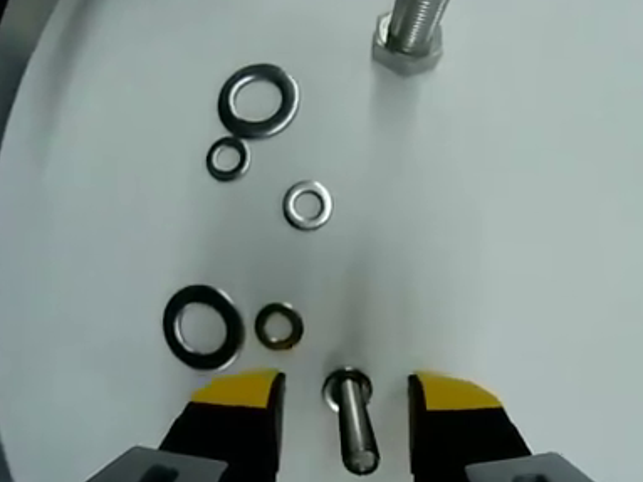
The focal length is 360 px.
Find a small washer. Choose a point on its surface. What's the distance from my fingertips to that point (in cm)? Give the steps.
Where the fingertips would meet: at (342, 383), depth ~ 12.5 cm
Small washer: at (269, 309), depth ~ 13.5 cm
Ahead = object depth - fingertip depth = 13.5 - 12.5 = 1.0 cm
Right of the fingertips ~ -2.8 cm
Down from the fingertips ~ -2.7 cm
Distance = sqrt(ahead**2 + right**2 + down**2) = sqrt(1.0**2 + (-2.8)**2 + (-2.7)**2) = 4.0 cm
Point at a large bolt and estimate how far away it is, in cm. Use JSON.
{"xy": [407, 44], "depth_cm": 13.3}
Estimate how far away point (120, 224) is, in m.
0.140
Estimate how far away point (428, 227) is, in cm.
14.1
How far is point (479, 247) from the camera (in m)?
0.140
